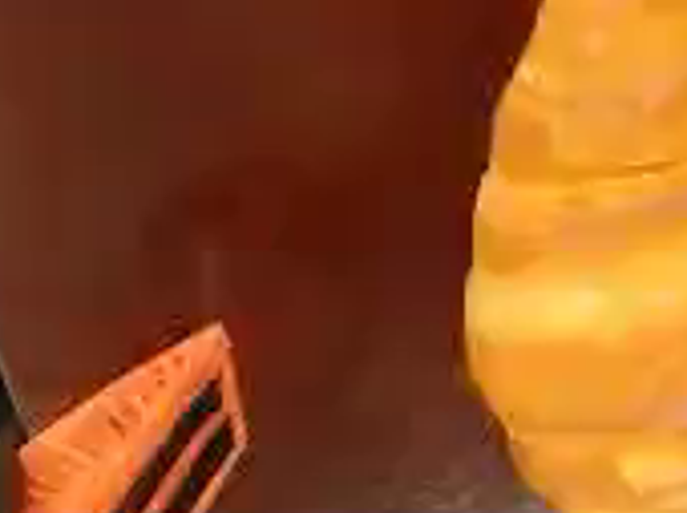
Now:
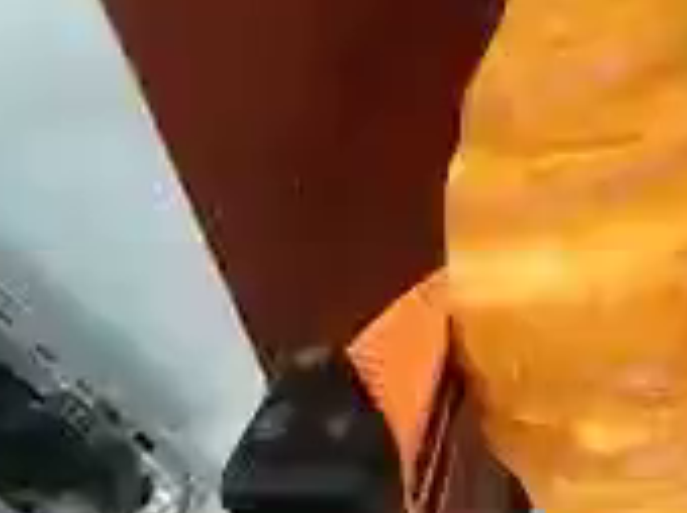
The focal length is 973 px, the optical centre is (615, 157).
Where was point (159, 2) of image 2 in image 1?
[46, 311]
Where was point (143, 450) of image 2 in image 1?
hidden
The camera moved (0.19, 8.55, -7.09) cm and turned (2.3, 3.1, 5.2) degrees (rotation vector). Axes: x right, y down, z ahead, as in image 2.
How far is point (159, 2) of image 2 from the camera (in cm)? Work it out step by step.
Match in image 1: (46, 311)
Lens distortion: small
With the camera's turn undone = (46, 311) rotated by (-2.3, -3.1, -5.2) degrees = (-13, 413)
Parallax in y = 413 - 2 = 411 px
Pixels from centre = 413 - 157 = 256 px
Depth = (focal length × move down - pixels from centre × move ahead) / parallax = (973 × 8.55 - 256 × (-7.09)) / 411 = (8319.15 - (-1815.04)) / 411 = 10134.19 / 411 = 24.7 cm
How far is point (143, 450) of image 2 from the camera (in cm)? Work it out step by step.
Match in image 1: hidden, so can't triangulate
Estimated depth ≈ 97.5 cm
